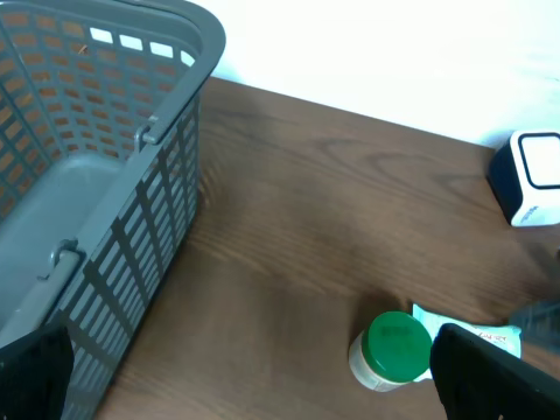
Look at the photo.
**Question:** Figure out the three-component gripper-frame offset to the green-lidded jar. (in cm)
**Answer:** Go 14.0 centimeters right, 21.6 centimeters down and 20.4 centimeters forward.

